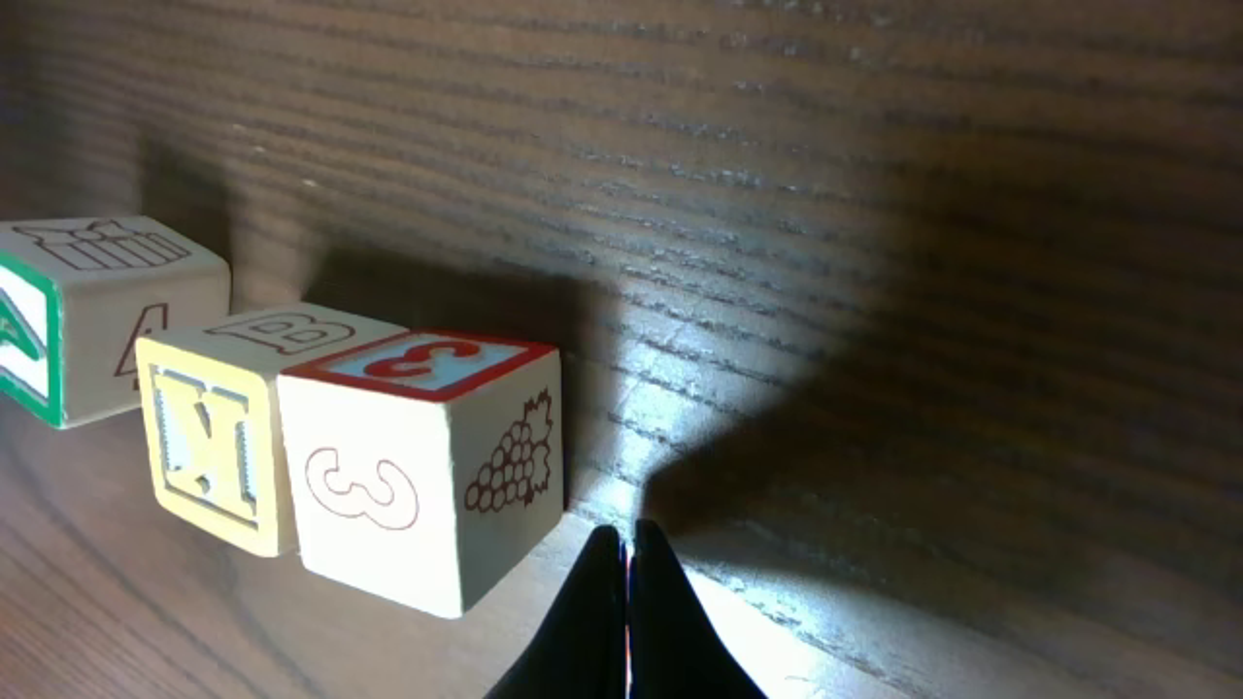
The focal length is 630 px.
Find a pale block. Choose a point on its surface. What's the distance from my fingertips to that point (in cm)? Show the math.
Where the fingertips would meet: pixel (614, 578), depth ≈ 9.5 cm
Pale block: pixel (420, 416), depth ≈ 7.7 cm
Ahead = object depth - fingertip depth = 7.7 - 9.5 = -1.8 cm
Right of the fingertips ≈ -2.4 cm
Down from the fingertips ≈ -2.6 cm
Straight-line distance = √(ahead² + right² + down²) = √((-1.8)² + (-2.4)² + (-2.6)²) = 4.0 cm
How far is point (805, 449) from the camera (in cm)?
8.9
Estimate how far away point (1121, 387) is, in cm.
7.2
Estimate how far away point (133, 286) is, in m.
0.115
